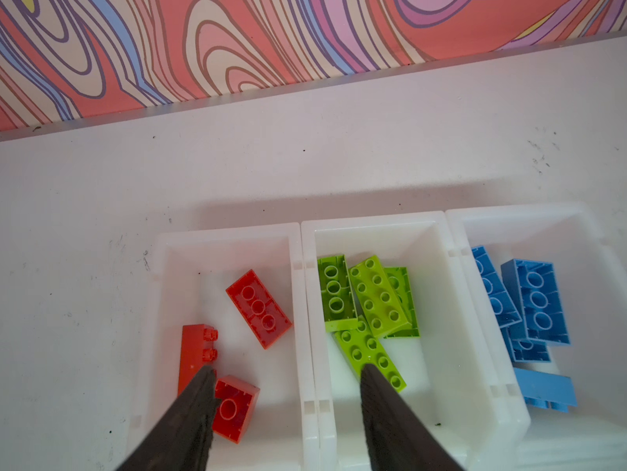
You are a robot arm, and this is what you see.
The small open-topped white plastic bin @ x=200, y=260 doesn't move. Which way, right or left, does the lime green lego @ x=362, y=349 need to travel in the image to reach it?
Left
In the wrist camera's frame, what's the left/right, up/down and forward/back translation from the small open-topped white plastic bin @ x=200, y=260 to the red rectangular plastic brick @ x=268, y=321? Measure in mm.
65 millimetres to the right, 52 millimetres down and 6 millimetres back
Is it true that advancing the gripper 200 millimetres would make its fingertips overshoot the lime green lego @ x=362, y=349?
Yes
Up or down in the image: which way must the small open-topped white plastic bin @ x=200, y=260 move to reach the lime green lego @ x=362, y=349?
Down
